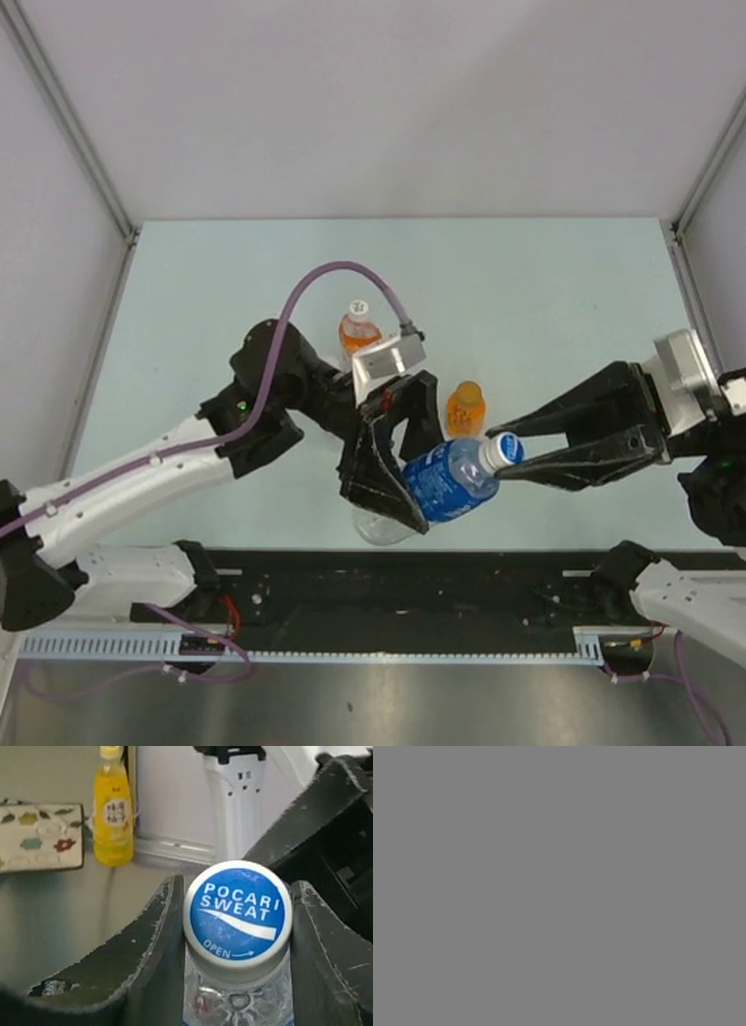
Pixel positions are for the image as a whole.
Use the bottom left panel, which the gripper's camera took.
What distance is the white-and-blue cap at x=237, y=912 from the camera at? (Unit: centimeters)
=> 11.4 centimeters
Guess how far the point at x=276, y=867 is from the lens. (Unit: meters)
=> 0.236 meters
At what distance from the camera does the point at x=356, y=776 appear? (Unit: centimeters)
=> 21.6 centimeters
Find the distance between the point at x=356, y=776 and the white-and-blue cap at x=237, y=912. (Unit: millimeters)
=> 132 millimeters
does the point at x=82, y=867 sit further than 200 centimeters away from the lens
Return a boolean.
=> false
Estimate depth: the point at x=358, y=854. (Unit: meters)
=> 0.246 meters
